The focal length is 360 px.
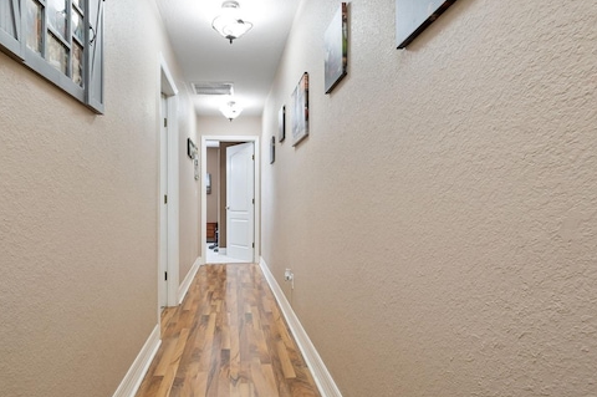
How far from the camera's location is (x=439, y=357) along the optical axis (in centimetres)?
92

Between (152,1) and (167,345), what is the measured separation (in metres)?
2.46

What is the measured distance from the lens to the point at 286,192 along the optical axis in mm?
3397

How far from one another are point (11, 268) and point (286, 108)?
111 inches

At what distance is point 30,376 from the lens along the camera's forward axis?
0.92 meters

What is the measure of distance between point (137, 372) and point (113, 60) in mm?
1677

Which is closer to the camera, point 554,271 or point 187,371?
point 554,271

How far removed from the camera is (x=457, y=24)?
863 mm

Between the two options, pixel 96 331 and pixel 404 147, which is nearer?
pixel 404 147

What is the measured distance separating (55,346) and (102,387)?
54 cm

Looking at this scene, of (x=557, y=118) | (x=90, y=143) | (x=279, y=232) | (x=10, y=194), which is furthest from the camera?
(x=279, y=232)

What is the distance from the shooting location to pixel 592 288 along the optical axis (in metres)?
0.54

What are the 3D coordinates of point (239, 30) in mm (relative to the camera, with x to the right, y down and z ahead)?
(-445, -1241, 2690)

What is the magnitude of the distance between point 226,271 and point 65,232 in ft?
14.2

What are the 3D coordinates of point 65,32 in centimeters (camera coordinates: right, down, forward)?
(-76, -53, 114)

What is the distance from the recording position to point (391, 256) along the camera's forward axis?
1203 millimetres

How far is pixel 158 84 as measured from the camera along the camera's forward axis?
8.84 ft

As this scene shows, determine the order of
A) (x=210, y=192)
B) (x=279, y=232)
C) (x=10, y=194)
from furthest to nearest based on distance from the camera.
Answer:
(x=210, y=192) > (x=279, y=232) > (x=10, y=194)

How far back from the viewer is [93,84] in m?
1.37

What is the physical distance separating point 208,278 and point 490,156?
180 inches

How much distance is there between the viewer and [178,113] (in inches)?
146

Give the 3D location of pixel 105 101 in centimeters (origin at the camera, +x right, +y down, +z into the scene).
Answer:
(-86, -43, 155)
